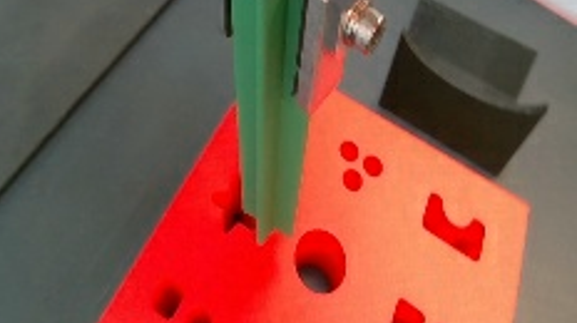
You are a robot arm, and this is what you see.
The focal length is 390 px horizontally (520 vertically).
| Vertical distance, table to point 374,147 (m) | 0.048 |
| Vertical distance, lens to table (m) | 0.302 |
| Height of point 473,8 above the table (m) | 0.000 |
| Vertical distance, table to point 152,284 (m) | 0.048 |
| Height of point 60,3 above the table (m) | 0.056 |
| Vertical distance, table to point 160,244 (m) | 0.048 |
